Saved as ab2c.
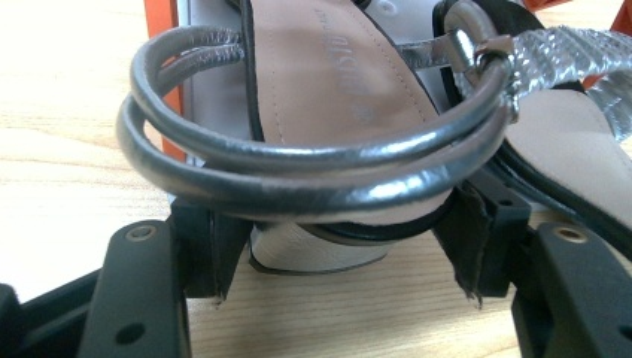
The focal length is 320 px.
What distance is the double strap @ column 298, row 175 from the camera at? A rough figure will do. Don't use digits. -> five centimetres
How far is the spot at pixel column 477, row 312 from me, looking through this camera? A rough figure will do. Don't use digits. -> thirteen centimetres
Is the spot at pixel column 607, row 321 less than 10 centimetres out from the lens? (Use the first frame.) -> yep
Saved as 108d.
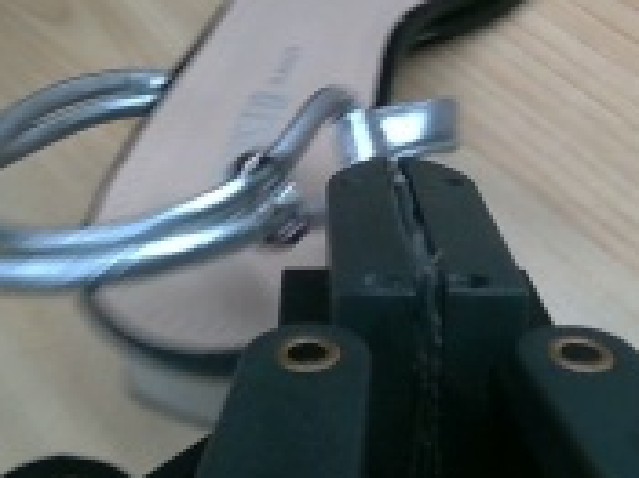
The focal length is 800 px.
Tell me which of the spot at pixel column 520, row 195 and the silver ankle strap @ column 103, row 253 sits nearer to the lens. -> the silver ankle strap @ column 103, row 253
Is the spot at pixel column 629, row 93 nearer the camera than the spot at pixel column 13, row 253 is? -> nope
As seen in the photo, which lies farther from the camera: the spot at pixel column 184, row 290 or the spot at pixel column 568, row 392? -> the spot at pixel column 184, row 290
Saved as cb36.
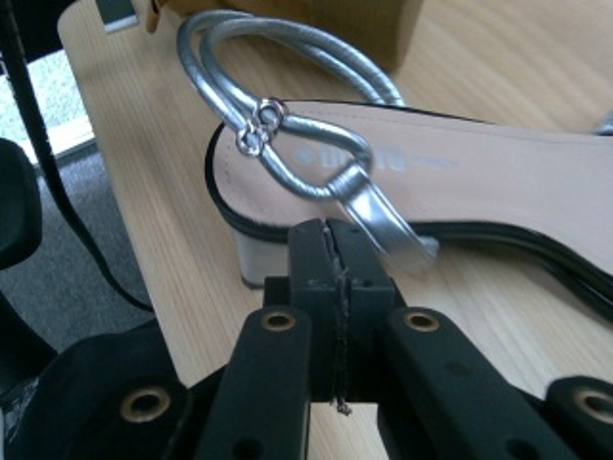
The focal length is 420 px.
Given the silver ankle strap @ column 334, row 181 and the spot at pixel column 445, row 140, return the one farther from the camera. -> the spot at pixel column 445, row 140
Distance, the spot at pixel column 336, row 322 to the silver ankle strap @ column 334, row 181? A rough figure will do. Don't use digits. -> four centimetres
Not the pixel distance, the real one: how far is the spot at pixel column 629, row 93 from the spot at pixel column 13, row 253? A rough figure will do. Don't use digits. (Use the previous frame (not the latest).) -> eighteen centimetres
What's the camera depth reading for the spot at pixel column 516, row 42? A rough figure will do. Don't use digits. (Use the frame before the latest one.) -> twenty-three centimetres
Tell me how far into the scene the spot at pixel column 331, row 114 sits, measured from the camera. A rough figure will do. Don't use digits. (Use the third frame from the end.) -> eight centimetres
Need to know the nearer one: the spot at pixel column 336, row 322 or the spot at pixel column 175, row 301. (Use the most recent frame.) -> the spot at pixel column 336, row 322
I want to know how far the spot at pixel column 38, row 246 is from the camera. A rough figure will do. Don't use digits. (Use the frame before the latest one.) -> eleven centimetres
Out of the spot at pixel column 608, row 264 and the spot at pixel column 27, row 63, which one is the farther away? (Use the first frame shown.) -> the spot at pixel column 27, row 63
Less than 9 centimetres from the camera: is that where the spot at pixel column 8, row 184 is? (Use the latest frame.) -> nope
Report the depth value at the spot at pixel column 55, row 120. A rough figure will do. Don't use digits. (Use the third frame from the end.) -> twelve centimetres
